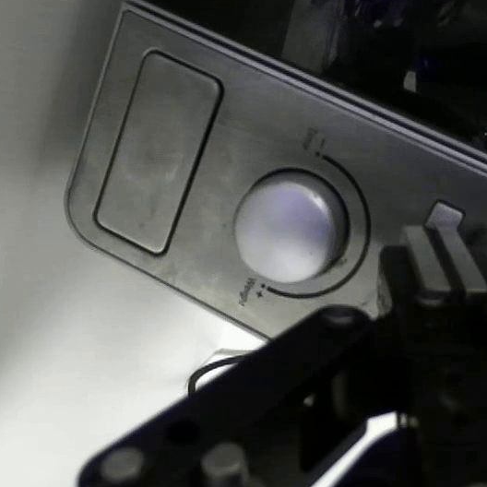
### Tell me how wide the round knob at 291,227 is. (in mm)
About 33mm

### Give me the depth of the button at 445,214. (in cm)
About 18cm

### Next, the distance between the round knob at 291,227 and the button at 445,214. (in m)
About 0.04m

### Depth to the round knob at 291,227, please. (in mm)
About 189mm

